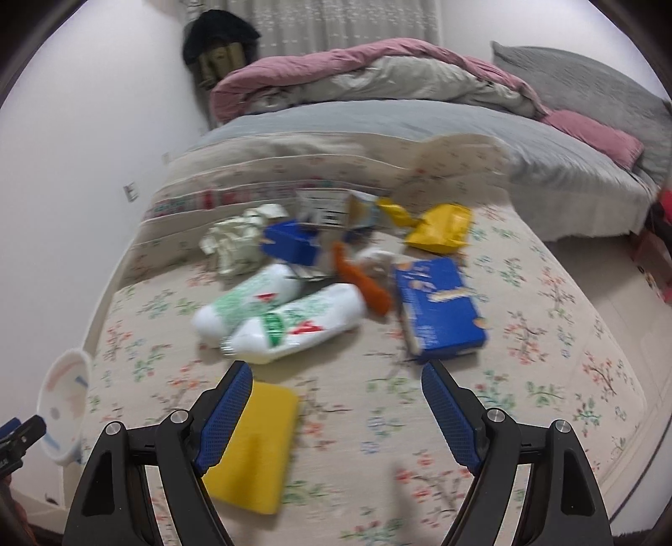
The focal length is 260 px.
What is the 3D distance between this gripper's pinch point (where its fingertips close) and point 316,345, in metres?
0.082

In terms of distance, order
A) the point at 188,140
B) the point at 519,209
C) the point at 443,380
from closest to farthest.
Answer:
the point at 443,380 < the point at 519,209 < the point at 188,140

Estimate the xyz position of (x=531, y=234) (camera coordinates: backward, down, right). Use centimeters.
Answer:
(-29.1, -8.8, 28.1)

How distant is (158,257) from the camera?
283mm

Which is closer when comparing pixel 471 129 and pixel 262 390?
pixel 262 390

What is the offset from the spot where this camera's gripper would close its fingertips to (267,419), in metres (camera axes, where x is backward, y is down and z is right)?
(-0.012, 0.039, -0.043)

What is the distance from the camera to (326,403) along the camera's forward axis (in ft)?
0.578

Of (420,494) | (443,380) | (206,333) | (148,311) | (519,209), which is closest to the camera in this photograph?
(443,380)

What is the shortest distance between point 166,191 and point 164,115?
1.635 m

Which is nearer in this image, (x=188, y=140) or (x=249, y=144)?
(x=249, y=144)

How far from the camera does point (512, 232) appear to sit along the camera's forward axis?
289 mm

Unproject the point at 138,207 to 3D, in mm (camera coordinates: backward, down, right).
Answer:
(-924, -424, -957)

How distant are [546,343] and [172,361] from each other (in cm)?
35.4

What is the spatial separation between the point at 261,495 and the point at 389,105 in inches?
35.00

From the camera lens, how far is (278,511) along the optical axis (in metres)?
0.123

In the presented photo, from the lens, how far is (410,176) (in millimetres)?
303

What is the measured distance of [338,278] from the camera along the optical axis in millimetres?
254

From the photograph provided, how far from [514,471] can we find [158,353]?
28.4 centimetres

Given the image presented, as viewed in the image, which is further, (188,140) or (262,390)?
(188,140)

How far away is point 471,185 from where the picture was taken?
33.4cm

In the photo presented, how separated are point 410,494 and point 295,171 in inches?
13.11

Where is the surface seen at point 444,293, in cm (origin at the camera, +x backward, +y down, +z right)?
(-20.3, -0.2, 8.9)

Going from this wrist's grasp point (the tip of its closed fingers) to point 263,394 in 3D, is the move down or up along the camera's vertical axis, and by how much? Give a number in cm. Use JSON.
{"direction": "down", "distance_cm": 2.6}

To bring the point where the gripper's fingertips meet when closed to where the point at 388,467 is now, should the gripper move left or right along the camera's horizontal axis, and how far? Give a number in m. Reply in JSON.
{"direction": "right", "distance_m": 0.033}

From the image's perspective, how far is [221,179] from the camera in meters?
0.265

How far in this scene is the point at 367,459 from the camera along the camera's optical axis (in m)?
0.146

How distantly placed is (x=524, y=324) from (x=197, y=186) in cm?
38.6
